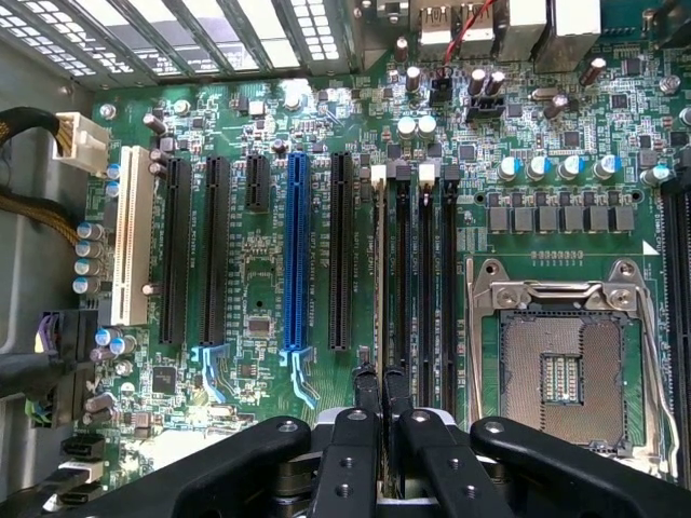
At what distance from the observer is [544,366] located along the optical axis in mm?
181

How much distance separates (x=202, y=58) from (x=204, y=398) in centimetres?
16.1

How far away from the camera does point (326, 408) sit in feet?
0.637

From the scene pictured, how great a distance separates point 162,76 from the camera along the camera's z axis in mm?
213

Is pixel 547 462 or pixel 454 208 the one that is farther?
pixel 454 208

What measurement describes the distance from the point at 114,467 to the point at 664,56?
32.0cm

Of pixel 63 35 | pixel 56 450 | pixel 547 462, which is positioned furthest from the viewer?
pixel 56 450

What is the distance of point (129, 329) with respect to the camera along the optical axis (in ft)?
0.690

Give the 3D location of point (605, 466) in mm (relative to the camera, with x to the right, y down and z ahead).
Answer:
(52, 41, 84)

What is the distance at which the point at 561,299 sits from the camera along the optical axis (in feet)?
0.596

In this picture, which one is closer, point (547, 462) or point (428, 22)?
point (547, 462)

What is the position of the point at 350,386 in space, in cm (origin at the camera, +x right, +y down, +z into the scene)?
(0.3, 5.6, 19.3)

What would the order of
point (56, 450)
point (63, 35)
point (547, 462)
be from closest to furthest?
1. point (547, 462)
2. point (63, 35)
3. point (56, 450)

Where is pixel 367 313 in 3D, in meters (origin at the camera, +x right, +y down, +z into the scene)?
(0.010, 0.023, 0.195)

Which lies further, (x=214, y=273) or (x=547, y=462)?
(x=214, y=273)

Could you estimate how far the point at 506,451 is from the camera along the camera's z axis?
95mm

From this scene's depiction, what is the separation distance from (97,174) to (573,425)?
25.4 cm

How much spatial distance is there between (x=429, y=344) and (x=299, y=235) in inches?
3.00

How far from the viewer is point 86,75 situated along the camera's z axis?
0.693ft

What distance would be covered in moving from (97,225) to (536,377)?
0.222 m

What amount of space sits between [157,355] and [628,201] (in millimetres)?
229

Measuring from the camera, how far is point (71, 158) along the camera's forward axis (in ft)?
0.647

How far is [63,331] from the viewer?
0.192 metres
